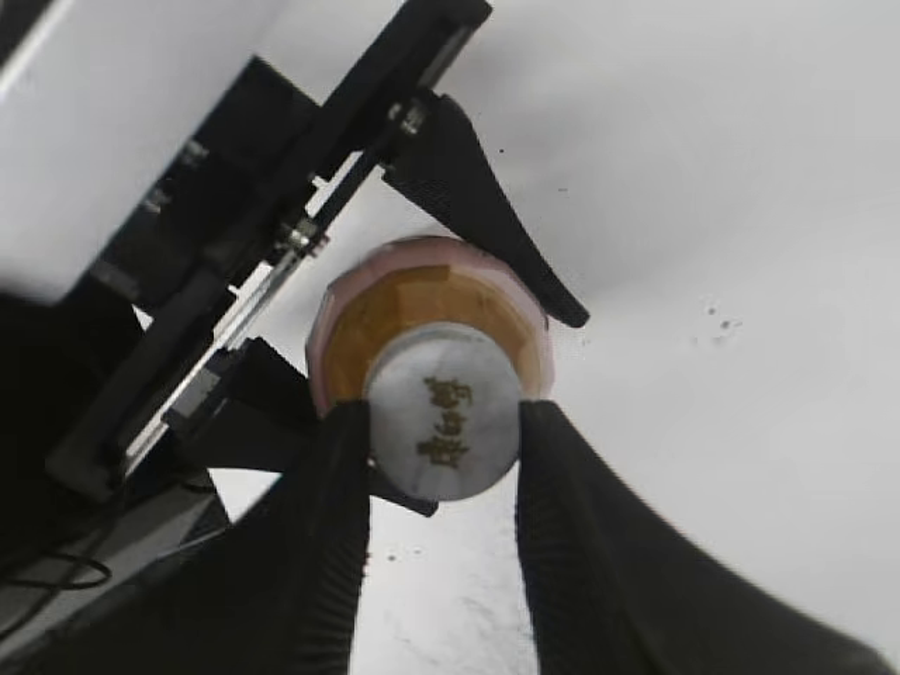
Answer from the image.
**Question:** Horizontal and vertical move so the jaws point at the cap at (445, 411), in meters?
**Answer:** left by 0.000 m, up by 0.009 m

